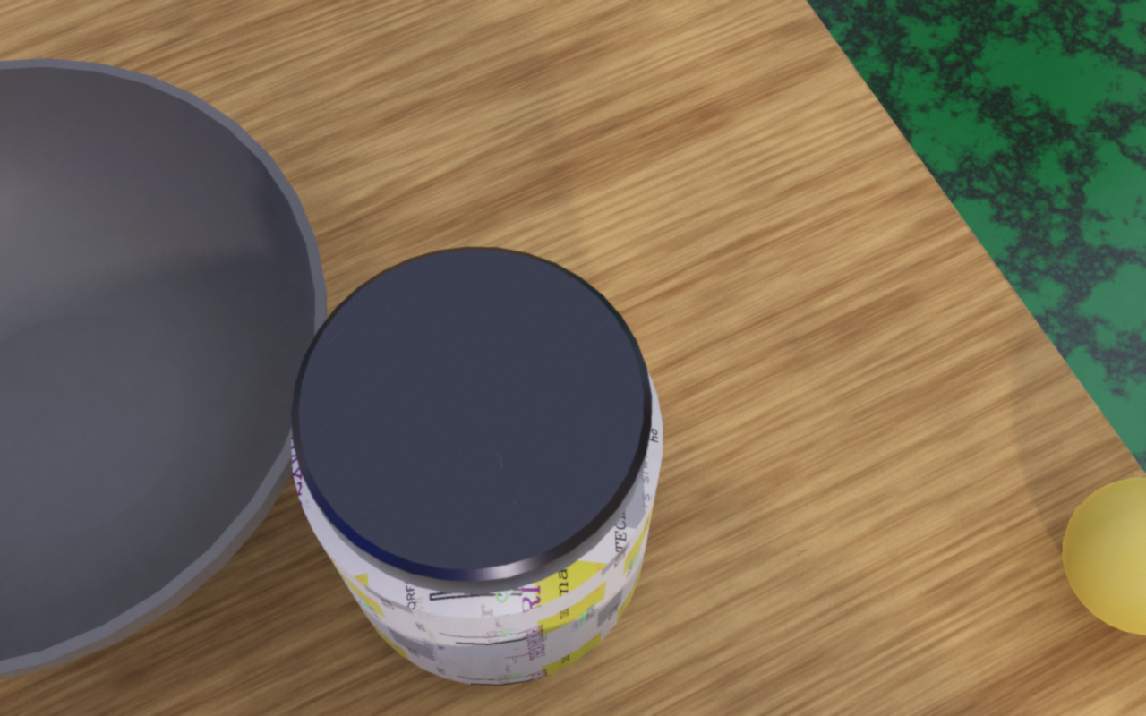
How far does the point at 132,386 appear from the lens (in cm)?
40.1

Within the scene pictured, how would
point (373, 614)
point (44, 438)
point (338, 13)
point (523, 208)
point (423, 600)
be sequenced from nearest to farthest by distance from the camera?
point (423, 600) → point (373, 614) → point (44, 438) → point (523, 208) → point (338, 13)

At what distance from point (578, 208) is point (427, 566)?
0.612 feet

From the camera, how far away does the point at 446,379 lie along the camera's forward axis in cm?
29.0

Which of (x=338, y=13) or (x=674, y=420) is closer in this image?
(x=674, y=420)

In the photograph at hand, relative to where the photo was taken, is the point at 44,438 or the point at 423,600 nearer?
the point at 423,600

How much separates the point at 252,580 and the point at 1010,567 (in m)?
0.220

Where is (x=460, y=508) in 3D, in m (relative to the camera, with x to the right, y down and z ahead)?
(-0.024, 0.032, 0.278)

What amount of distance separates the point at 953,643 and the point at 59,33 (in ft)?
1.171

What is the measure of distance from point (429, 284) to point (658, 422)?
0.062m

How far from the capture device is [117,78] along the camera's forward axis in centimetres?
37.7

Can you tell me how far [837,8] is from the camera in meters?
1.260

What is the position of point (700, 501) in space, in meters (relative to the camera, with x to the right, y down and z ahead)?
(0.038, 0.043, 0.391)

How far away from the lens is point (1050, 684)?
0.369 meters

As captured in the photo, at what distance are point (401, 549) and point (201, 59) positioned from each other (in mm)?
249

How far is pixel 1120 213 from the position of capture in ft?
3.832

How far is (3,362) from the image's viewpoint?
40.5cm

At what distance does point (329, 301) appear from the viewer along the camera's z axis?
0.418 m

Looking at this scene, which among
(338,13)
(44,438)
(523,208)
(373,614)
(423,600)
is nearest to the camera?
(423,600)

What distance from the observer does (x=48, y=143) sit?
39.9 cm

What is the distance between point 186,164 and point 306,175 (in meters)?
0.051

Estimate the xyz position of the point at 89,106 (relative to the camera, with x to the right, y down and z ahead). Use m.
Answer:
(-0.143, -0.074, 0.390)

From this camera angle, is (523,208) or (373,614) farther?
(523,208)
